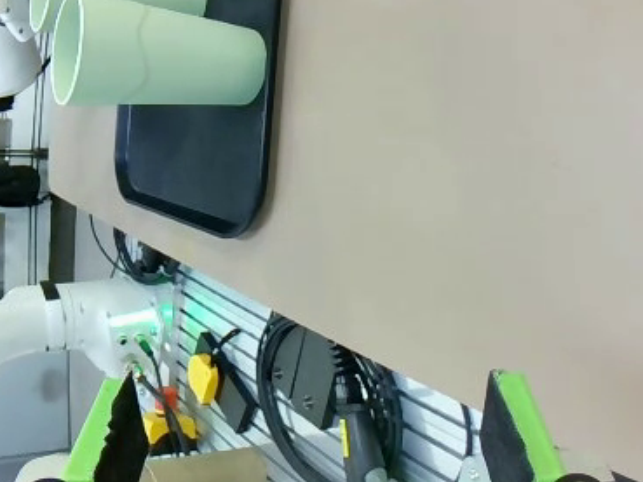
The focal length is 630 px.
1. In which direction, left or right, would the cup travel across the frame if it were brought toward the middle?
right
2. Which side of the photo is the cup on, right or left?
left
